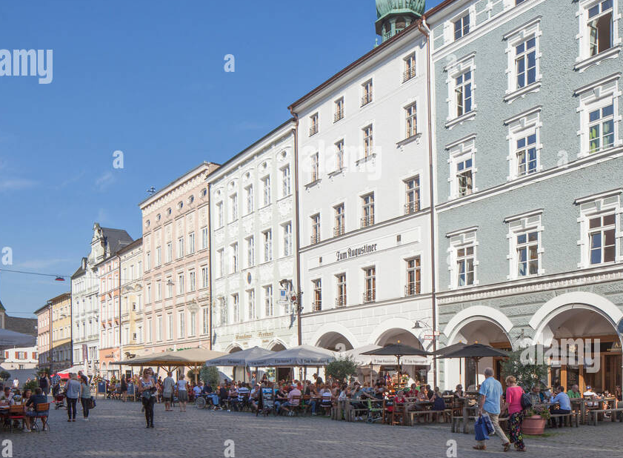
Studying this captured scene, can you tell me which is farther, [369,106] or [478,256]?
[369,106]

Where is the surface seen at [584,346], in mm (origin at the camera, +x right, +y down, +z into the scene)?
(9373, 4033, 29059)

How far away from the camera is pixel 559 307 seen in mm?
28149

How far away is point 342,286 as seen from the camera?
1647 inches

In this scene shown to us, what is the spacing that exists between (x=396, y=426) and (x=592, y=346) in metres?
7.85

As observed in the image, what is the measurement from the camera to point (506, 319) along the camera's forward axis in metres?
30.7

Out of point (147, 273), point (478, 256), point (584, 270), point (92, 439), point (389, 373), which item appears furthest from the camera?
point (147, 273)

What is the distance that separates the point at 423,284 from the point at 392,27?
842 inches

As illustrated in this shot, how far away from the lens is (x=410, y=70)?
122 ft

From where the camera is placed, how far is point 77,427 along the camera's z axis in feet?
88.9

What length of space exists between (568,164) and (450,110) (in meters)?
7.44

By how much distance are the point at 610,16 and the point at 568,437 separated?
14.0 metres

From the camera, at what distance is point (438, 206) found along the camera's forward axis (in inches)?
1358

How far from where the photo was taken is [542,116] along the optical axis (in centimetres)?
2941

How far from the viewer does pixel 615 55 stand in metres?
26.5

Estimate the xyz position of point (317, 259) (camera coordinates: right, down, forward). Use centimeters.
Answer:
(32, 154, 4408)

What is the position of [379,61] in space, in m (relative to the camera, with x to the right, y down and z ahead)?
(3.19, -7.81, 39.32)

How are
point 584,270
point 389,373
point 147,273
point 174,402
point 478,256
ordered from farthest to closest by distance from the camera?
point 147,273, point 174,402, point 389,373, point 478,256, point 584,270

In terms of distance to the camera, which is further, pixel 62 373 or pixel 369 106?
pixel 62 373

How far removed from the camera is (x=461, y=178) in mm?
33599

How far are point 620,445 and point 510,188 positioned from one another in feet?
45.2

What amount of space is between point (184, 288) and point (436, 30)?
109 ft

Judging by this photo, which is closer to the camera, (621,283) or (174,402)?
(621,283)
